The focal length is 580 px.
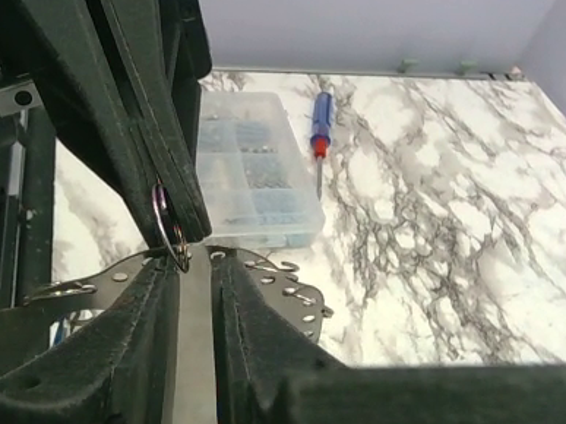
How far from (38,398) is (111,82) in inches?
3.86

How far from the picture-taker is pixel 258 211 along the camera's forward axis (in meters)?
0.54

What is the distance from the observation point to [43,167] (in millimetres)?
570

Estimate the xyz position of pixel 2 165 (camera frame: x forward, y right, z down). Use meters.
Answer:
(0.533, -0.275, -0.045)

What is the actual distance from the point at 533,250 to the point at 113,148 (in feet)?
1.99

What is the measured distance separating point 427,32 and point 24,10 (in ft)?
2.67

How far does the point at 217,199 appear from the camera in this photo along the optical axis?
1.810 feet

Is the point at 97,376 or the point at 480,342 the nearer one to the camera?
the point at 97,376

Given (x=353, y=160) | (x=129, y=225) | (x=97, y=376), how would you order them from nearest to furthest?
(x=97, y=376) < (x=129, y=225) < (x=353, y=160)

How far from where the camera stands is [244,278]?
124mm

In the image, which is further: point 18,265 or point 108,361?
point 18,265

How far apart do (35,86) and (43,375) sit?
13.2 cm

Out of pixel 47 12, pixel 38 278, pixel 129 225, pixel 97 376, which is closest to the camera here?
pixel 97 376

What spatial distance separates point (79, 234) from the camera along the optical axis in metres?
0.53

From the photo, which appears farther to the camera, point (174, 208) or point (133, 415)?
point (174, 208)

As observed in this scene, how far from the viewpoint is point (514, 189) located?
72.2 centimetres

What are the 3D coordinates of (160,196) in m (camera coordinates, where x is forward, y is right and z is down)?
(0.145, -0.032, -0.004)

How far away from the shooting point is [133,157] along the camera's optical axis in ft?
0.47

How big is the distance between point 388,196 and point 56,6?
55.5 centimetres

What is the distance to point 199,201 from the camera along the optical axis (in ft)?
0.48

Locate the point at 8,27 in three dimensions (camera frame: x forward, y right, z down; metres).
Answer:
(0.167, -0.085, -0.057)

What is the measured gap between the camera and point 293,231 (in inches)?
21.53

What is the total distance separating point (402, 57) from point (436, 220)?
34.1cm
